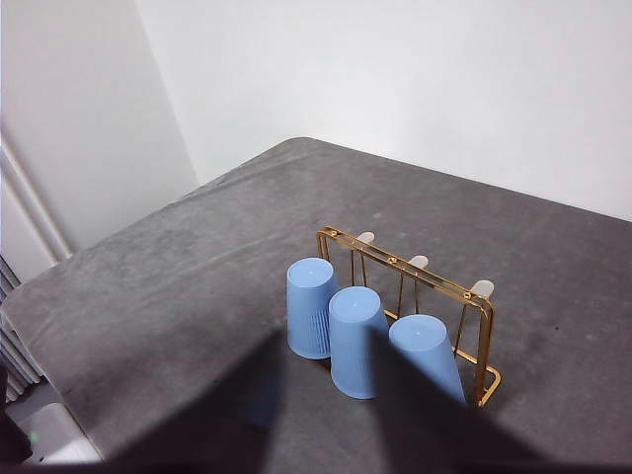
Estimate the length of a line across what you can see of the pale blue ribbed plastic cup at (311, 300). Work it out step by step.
True size ≈ 12.7 cm
Opposite edges: (311, 258), (311, 358)
Size in pixels = 358 - 258 = 100 px
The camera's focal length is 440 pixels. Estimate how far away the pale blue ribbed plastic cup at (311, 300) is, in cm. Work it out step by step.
Depth = focal length · true size / size in pixels = 440 · 12.7 / 100 = 55.9 cm
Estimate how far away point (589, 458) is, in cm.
45.7
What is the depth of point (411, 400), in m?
0.083
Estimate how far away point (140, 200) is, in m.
1.612
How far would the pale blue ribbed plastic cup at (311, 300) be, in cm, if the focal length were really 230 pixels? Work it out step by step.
Depth = focal length · true size / size in pixels = 230 · 12.7 / 100 = 29.2 cm
